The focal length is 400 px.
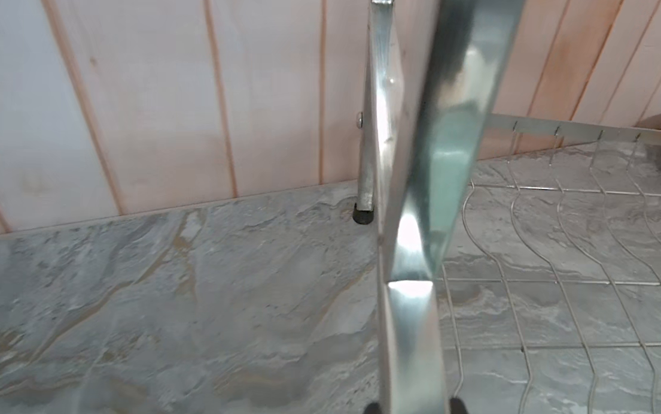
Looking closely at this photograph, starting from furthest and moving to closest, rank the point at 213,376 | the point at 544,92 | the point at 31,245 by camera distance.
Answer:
the point at 544,92, the point at 31,245, the point at 213,376

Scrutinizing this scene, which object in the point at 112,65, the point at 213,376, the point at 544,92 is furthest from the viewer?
the point at 544,92

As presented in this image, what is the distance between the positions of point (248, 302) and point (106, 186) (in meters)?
0.128

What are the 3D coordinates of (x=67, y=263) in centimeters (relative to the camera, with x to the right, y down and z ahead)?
(-14.8, 3.0, 27.5)

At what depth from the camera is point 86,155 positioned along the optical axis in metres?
0.289

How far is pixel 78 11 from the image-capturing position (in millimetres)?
239

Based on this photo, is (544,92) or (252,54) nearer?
(252,54)

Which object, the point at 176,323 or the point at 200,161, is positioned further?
the point at 200,161

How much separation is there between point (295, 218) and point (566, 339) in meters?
0.197

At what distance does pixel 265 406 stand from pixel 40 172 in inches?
7.69

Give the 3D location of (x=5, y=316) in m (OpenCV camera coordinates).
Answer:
(-0.164, 0.052, 0.253)

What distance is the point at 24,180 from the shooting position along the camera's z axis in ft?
0.949

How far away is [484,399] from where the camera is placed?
21.3 cm

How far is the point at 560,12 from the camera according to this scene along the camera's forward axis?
0.997 feet

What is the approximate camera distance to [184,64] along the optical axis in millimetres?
267

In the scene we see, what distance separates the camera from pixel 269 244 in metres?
0.284

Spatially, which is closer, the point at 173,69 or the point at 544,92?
the point at 173,69

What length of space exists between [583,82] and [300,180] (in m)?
0.291

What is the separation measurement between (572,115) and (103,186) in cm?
41.3

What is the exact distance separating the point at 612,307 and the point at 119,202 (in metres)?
0.348

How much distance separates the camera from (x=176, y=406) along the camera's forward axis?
0.719 ft

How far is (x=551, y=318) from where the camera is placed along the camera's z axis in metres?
0.244

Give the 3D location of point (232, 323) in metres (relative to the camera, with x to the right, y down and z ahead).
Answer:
(-0.052, 0.061, 0.247)
